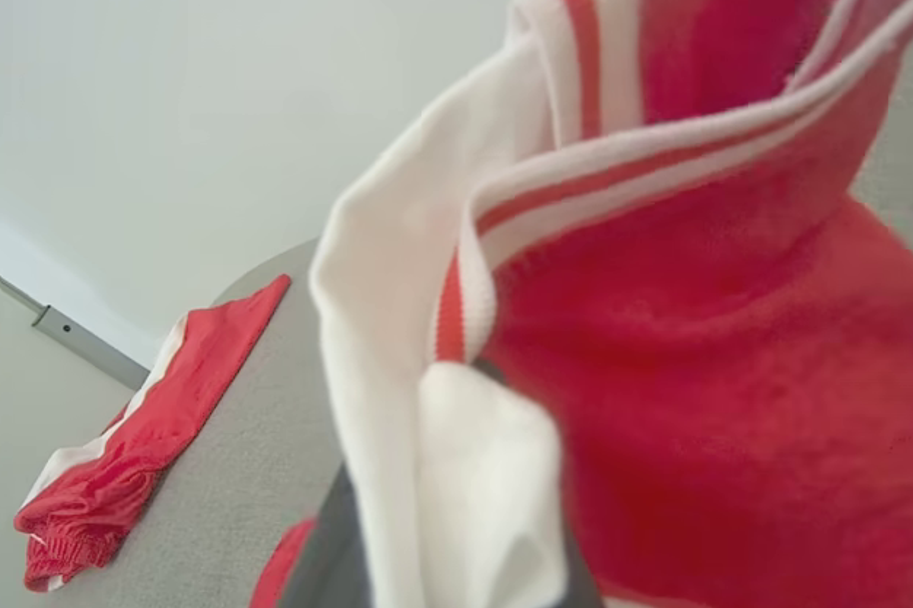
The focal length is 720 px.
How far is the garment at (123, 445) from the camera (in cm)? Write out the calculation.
Actual size ~ 24.4 cm
Edges: (28, 585), (220, 305)
Apparent size = sqrt((220 - 28)**2 + (585 - 305)**2) = 340 px
Depth = focal length * actual size / apparent size = 720 * 24.4 / 340 = 51.7 cm
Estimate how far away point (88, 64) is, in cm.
76.9
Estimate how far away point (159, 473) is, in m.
0.493
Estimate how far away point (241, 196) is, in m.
0.850
